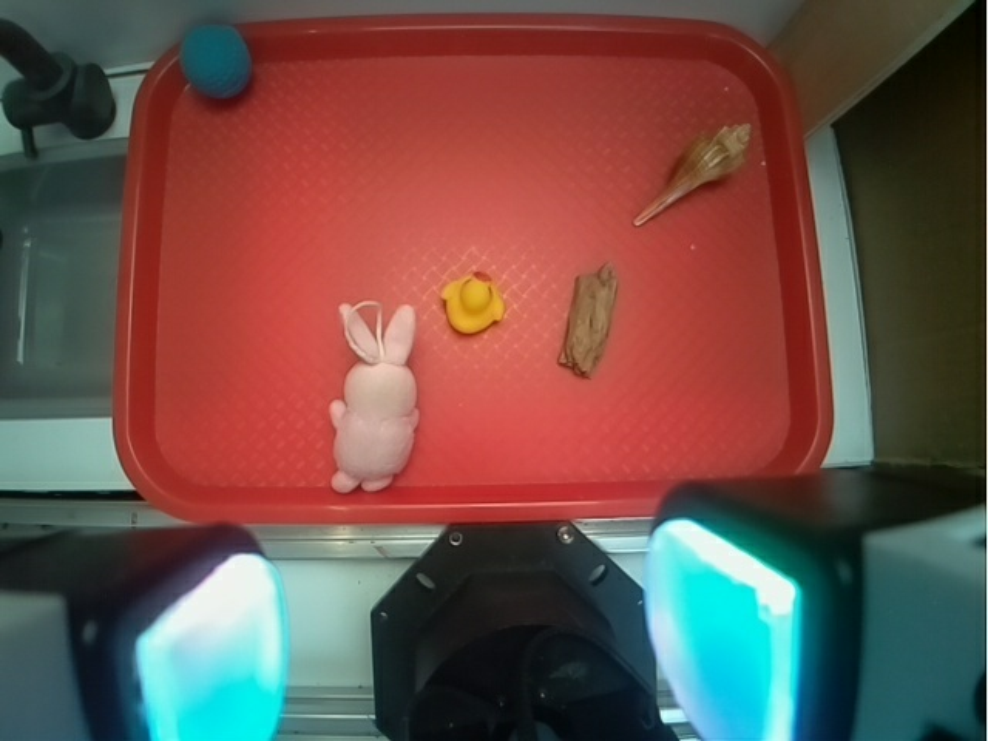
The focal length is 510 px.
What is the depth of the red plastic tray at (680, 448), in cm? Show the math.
Physical span ≈ 40.5 cm
Edge pixels: (119, 269), (818, 269)
Span in pixels = 818 - 119 = 699 px
Depth = focal length × physical span / span in pixels = 510 × 40.5 / 699 = 29.5 cm
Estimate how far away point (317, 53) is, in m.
0.30
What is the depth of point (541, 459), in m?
0.29
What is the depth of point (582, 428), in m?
0.29
